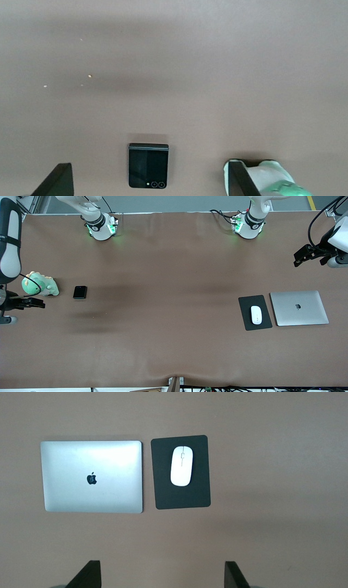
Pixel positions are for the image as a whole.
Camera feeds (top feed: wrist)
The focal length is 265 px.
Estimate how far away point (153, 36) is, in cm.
44.0
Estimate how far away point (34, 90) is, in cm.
45.8
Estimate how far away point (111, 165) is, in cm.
49.0
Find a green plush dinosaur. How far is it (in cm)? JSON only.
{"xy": [278, 183], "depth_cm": 36.5}
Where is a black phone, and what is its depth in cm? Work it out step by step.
Location: (149, 165)
Edges: (128, 165), (167, 166)
Size in the image = √((167 − 128)² + (166 − 165)²) = 39 px
True size ≈ 7.0 cm
Distance from the camera = focal length × true size / size in the image = 265 × 7.0 / 39 = 47.6 cm
